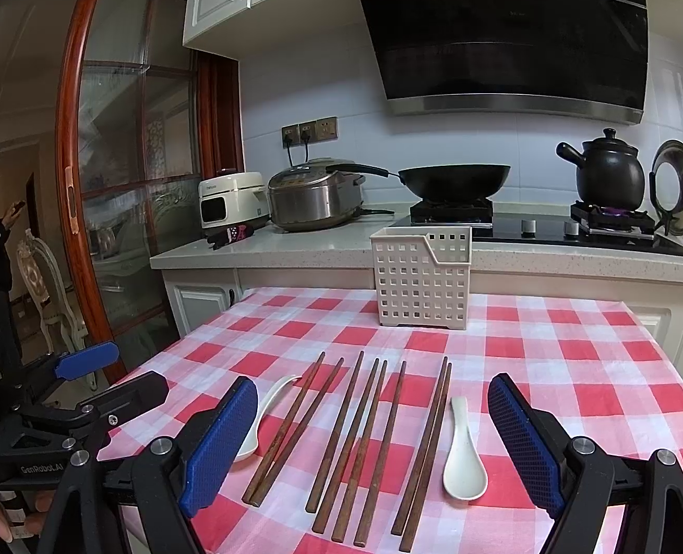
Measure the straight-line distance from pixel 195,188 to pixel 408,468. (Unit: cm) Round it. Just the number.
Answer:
142
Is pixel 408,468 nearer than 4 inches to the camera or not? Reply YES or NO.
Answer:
NO
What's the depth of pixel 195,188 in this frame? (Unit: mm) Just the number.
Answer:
1319
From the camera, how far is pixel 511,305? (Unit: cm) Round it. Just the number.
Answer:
52
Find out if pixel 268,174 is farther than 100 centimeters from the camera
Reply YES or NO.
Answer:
YES
